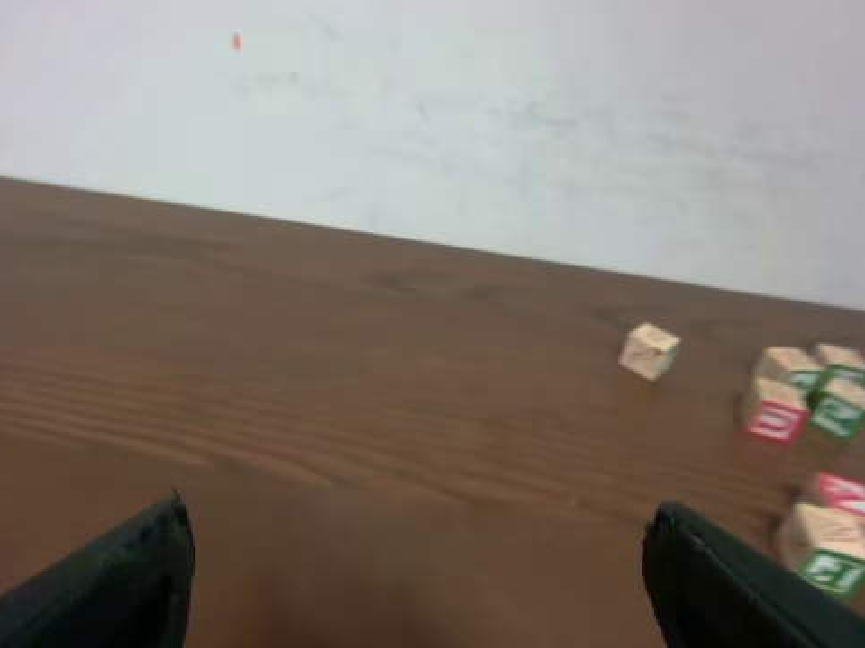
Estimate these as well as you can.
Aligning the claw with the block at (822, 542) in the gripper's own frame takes 20.4 centimetres right and 15.6 centimetres down.
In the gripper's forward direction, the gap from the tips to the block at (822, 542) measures 14.5 centimetres.
